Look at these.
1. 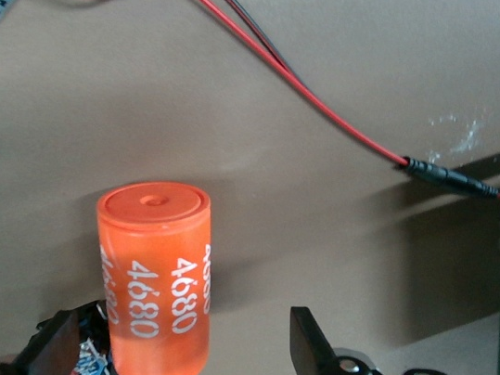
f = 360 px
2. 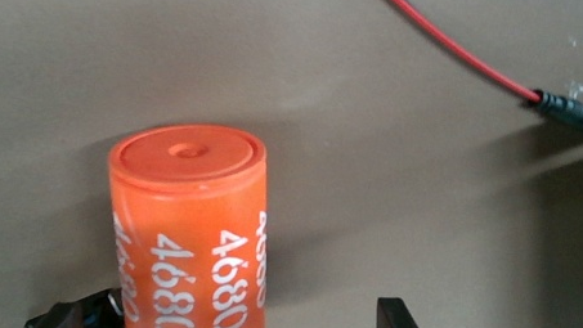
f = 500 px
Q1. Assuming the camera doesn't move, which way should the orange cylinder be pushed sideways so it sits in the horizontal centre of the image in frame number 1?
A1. right

